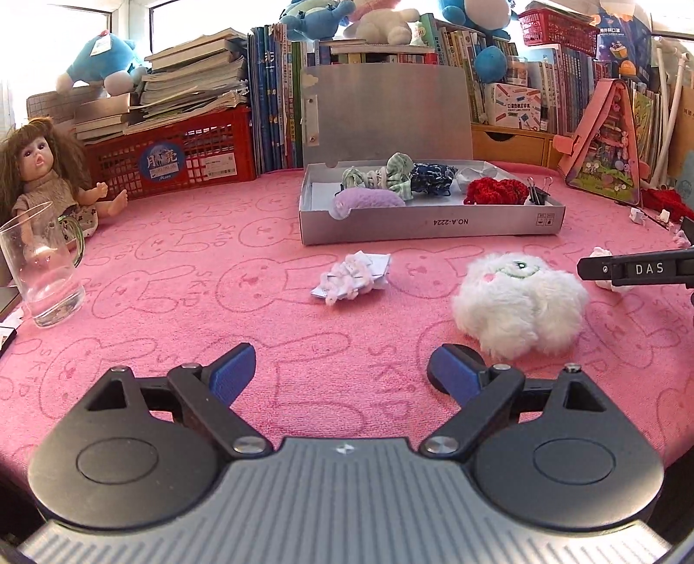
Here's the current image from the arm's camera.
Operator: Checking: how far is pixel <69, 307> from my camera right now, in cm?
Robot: Roughly 22.0 cm.
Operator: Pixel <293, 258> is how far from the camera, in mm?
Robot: Roughly 292 mm.
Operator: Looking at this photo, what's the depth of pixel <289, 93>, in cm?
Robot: Roughly 52.7 cm.
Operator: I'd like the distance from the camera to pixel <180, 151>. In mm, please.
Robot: Roughly 529 mm.
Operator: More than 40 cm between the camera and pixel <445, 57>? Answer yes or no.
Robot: Yes.
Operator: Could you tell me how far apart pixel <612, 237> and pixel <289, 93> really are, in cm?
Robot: Roughly 57.6 cm.
